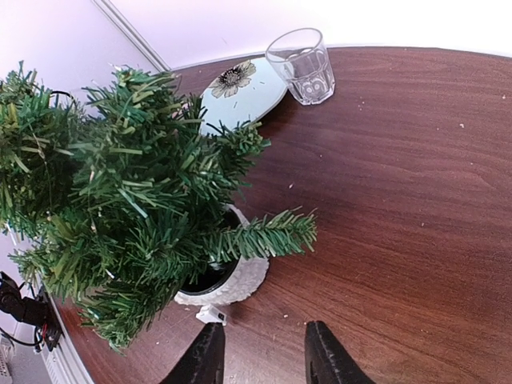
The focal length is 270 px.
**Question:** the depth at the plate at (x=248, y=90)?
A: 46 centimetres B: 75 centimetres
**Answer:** A: 46 centimetres

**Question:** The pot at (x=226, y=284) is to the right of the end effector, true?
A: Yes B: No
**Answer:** B: No

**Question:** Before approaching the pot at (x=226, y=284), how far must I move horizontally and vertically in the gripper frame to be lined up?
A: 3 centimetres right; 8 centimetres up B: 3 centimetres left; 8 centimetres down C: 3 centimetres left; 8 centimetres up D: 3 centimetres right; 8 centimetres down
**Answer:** B: 3 centimetres left; 8 centimetres down

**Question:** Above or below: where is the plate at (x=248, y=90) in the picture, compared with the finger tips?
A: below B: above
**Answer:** B: above

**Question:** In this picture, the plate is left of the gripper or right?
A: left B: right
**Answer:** A: left

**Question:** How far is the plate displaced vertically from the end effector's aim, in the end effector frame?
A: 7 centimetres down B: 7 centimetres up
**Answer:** B: 7 centimetres up

